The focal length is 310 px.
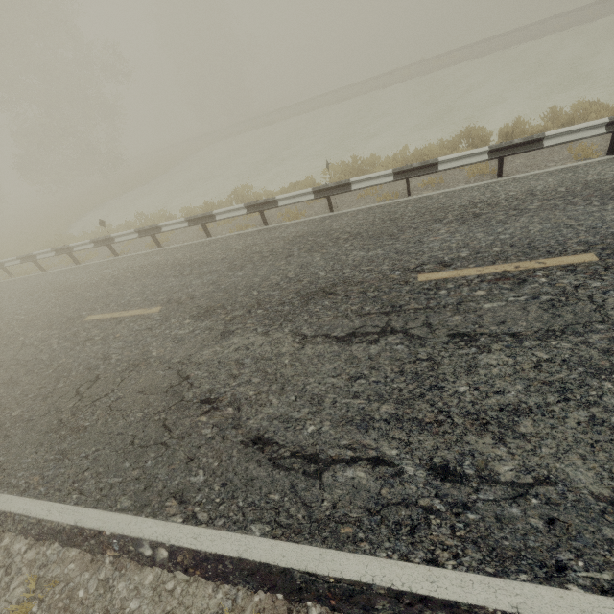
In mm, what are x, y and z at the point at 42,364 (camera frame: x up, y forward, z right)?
(-1150, 6184, -5324)

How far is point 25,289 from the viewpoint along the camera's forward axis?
10734 millimetres

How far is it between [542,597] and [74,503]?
4.60 meters

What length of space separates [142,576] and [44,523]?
160 cm

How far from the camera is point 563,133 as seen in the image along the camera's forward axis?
6.12m

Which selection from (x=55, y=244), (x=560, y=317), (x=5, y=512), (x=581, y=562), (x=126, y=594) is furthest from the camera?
(x=55, y=244)

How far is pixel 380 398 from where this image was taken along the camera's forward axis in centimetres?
343

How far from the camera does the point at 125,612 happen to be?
9.07ft

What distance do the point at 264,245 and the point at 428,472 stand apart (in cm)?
618

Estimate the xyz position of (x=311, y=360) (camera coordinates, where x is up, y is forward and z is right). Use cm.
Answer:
(-72, 414, 6)

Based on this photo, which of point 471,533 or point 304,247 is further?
point 304,247

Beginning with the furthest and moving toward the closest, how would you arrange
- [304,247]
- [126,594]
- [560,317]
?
[304,247] > [560,317] > [126,594]

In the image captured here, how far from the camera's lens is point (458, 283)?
4445 millimetres

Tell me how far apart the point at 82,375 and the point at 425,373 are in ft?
18.7

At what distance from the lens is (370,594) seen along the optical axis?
2.31 meters

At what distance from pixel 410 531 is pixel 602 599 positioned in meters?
1.17

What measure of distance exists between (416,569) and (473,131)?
33.1ft

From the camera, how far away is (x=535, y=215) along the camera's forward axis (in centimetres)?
523

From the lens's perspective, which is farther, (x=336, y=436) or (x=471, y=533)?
(x=336, y=436)

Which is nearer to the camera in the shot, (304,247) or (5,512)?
(5,512)

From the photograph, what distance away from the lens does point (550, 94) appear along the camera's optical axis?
1355 cm

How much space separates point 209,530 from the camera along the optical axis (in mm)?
2953

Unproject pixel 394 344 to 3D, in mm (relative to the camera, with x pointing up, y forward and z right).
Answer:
(-484, 3922, 1121)
